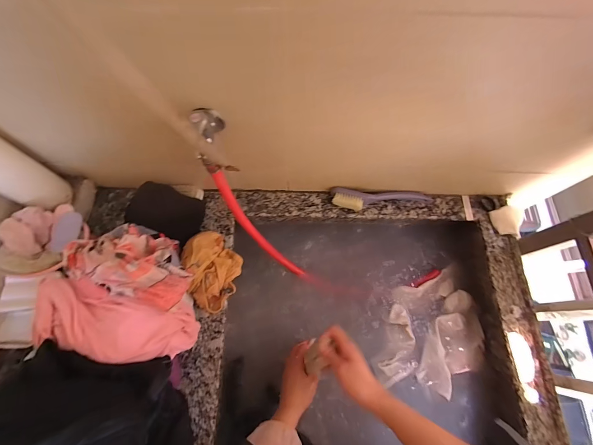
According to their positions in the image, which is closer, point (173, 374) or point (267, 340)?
point (173, 374)

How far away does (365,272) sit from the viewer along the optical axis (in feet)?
2.321

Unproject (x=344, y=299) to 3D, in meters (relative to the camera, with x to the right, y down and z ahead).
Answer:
(0.113, 0.183, 0.696)

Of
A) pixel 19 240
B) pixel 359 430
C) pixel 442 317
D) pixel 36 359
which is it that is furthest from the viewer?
pixel 442 317

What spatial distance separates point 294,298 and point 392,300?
0.767 feet

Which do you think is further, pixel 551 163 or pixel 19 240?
pixel 551 163

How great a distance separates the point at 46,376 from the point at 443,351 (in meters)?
0.721

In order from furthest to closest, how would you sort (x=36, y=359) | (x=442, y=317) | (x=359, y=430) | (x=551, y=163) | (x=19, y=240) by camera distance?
(x=442, y=317) > (x=359, y=430) > (x=551, y=163) > (x=19, y=240) > (x=36, y=359)

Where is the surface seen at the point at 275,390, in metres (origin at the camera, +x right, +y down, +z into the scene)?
(-0.046, 0.358, 0.627)

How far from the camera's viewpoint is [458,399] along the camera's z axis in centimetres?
63.8

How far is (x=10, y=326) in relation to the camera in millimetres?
544

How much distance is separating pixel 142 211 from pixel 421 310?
0.658 metres

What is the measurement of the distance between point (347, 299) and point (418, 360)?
20.4 centimetres

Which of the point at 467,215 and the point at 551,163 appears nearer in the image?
the point at 551,163

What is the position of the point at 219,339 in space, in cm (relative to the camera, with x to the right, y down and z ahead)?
(-14.4, 22.0, 55.1)

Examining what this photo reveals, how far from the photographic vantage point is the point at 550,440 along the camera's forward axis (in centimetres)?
51.4

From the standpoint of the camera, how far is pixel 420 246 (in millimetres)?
744

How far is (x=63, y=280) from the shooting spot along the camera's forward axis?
420 mm

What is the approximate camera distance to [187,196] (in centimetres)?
60.7

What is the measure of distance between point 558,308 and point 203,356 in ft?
2.209

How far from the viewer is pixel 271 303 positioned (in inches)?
27.32

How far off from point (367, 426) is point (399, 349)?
17.2 cm

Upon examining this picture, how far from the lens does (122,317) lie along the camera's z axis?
1.306ft
